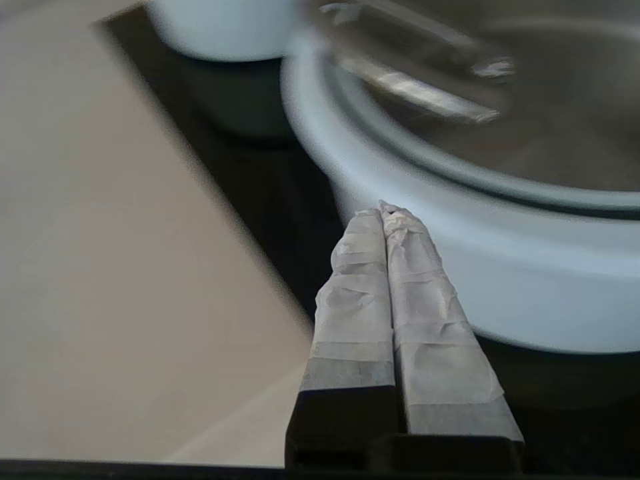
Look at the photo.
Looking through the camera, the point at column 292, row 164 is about 379 millimeters away.
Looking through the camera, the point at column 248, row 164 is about 392 millimeters away.
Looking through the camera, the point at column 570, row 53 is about 348 millimeters away.
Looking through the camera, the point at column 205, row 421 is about 268 millimeters away.
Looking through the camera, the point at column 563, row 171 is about 306 millimeters away.
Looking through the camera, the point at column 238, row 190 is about 377 millimeters away.
